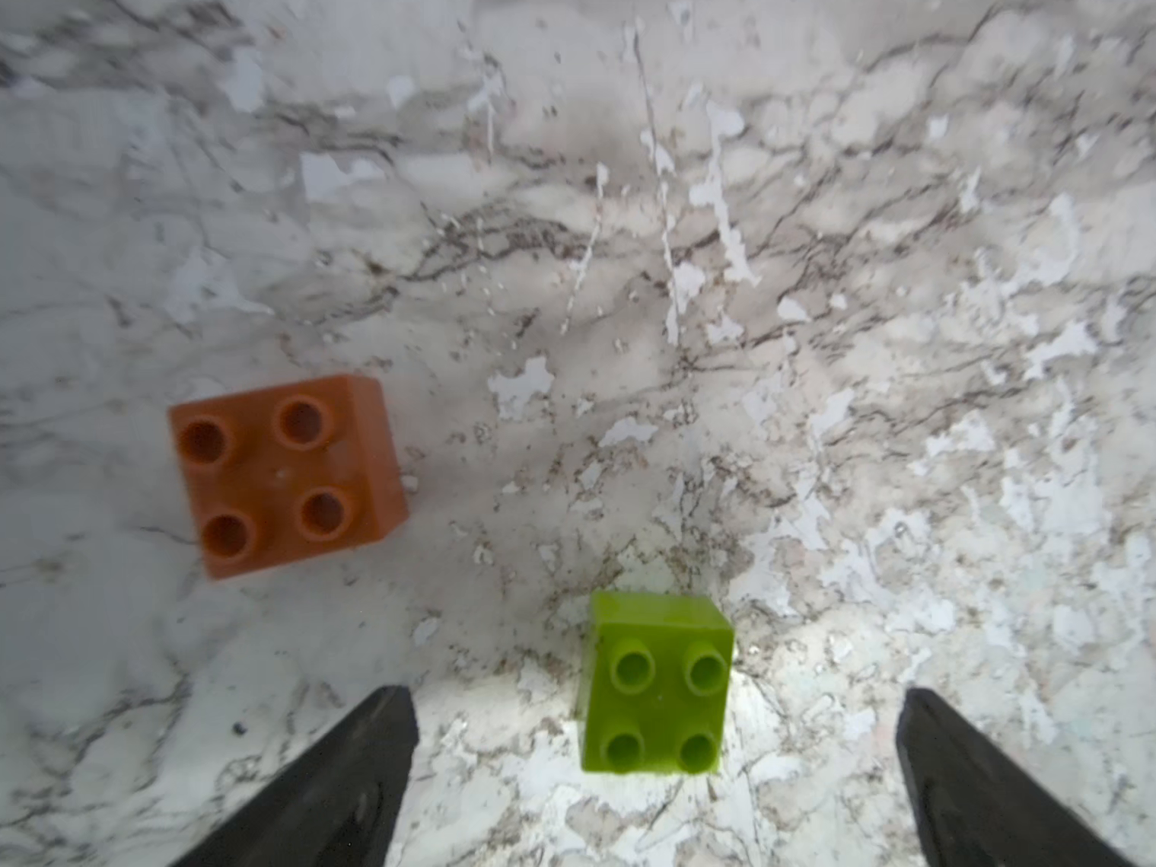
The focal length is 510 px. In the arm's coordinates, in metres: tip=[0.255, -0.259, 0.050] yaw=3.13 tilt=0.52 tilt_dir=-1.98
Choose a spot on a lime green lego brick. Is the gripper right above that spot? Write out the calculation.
Lime green lego brick: pixel (656, 697)
Going straight down, the gripper lands at: (634, 679)
Gap right in the image ≈ 0.005 m
Gap up in the image ≈ -0.004 m
Image right, in the arm's axes = (cos(yaw), sin(yaw)) = (cos(3.13), sin(3.13)) = (-1.000, 0.012)
Image up, in the arm's axes = (-sin(yaw), cos(yaw)) = (-0.012, -1.000)
Move = gap right * image right + gap up * image up = 0.005 * (-1.000, 0.012) + (-0.004) * (-0.012, -1.000) = (-0.005, 0.004) m
Target = tip + move = (0.255, -0.259) + (-0.005, 0.004) = (0.250, -0.255) m
Length of the move = sqrt((-0.005)^2 + 0.004^2) = 0.006 m
Lined up (within 0.02 m)? 0.006 < 0.02, so yes
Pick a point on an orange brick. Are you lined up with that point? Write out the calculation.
Orange brick: pixel (283, 476)
Going straight down, the gripper lands at: (634, 679)
Gap right in the image ≈ -0.066 m
Gap up in the image ≈ 0.040 m
Image right, in the arm's axes = (cos(yaw), sin(yaw)) = (cos(3.13), sin(3.13)) = (-1.000, 0.012)
Image up, in the arm's axes = (-sin(yaw), cos(yaw)) = (-0.012, -1.000)
Move = gap right * image right + gap up * image up = -0.066 * (-1.000, 0.012) + 0.040 * (-0.012, -1.000) = (0.066, -0.041) m
Target = tip + move = (0.255, -0.259) + (0.066, -0.041) = (0.321, -0.300) m
Length of the move = sqrt(0.066^2 + (-0.041)^2) = 0.078 m
Lined up (within 0.02 m)? 0.078 >= 0.02, so no
